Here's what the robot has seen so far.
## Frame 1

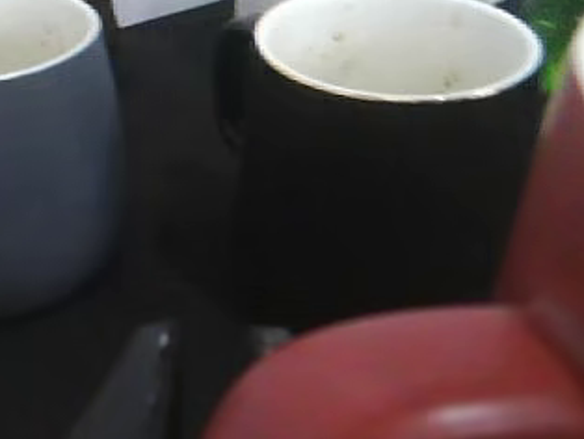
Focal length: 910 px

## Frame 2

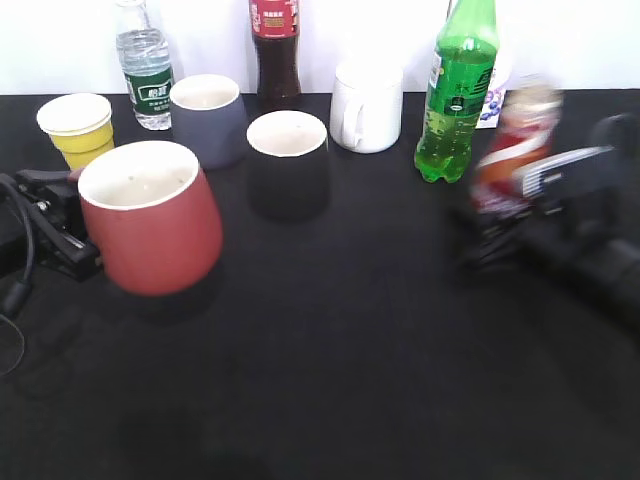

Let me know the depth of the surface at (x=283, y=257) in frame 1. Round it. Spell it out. Twenty-six centimetres
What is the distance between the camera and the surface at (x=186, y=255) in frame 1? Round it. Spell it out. Thirty centimetres
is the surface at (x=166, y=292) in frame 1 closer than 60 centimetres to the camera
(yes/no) Yes
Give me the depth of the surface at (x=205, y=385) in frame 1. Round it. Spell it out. Twenty-five centimetres
